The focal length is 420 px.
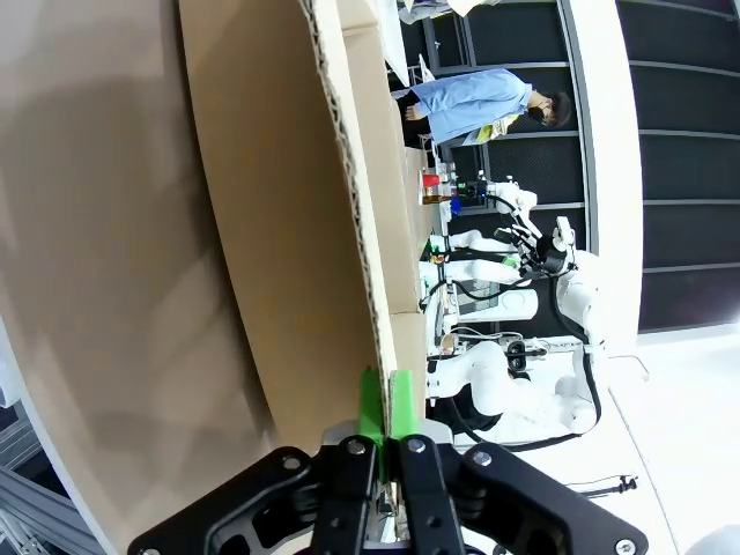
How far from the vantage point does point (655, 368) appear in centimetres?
423.6

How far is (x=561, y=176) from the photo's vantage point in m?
4.59

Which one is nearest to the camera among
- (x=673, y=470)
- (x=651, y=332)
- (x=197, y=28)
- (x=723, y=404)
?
(x=197, y=28)

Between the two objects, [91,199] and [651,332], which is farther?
[651,332]

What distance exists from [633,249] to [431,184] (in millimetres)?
3277

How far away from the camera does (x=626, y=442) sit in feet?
11.14

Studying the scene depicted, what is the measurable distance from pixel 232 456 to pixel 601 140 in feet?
16.89

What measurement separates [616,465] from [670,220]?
120.75 inches

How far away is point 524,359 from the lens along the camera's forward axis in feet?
7.24

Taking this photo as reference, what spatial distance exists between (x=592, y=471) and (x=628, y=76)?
169.73 inches

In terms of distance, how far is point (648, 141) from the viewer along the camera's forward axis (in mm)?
4042

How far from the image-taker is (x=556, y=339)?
17.648 ft

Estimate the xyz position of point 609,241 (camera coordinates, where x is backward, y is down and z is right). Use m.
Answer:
(-4.527, -0.522, 2.926)

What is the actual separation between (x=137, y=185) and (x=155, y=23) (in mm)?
106

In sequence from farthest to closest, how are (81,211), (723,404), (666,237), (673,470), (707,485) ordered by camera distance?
1. (666,237)
2. (723,404)
3. (673,470)
4. (707,485)
5. (81,211)

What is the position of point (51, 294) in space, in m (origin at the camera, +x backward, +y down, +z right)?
(-0.143, 0.004, -0.135)

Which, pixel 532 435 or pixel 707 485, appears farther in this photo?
pixel 707 485

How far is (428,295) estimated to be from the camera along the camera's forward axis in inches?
98.36

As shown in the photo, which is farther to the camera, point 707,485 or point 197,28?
point 707,485

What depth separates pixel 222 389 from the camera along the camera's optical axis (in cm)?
26.0

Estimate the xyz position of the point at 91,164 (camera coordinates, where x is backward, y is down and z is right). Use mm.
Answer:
(-165, -57, -133)

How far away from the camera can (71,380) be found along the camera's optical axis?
14.9 cm

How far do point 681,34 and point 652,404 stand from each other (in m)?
4.48
